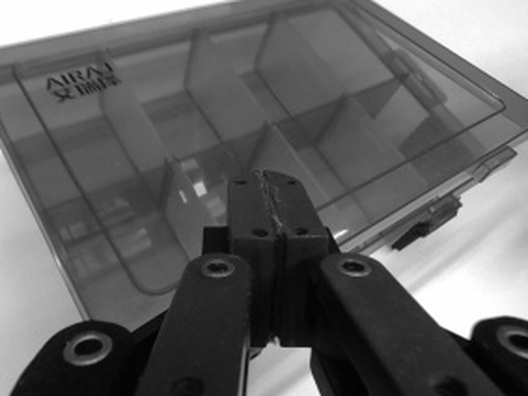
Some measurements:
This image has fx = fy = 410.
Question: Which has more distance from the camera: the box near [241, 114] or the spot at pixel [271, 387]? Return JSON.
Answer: {"estimate": "box near [241, 114]"}

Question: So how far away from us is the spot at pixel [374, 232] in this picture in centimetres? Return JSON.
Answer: {"estimate_cm": 17.0}

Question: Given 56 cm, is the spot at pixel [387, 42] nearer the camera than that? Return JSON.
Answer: {"estimate": true}

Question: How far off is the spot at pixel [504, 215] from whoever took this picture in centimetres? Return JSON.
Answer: {"estimate_cm": 25.4}

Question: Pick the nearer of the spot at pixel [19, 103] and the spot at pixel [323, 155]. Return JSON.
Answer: {"estimate": "spot at pixel [19, 103]"}

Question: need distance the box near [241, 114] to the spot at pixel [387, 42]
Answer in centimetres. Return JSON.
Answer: {"estimate_cm": 10.3}

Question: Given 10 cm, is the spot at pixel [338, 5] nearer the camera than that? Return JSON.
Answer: {"estimate": false}

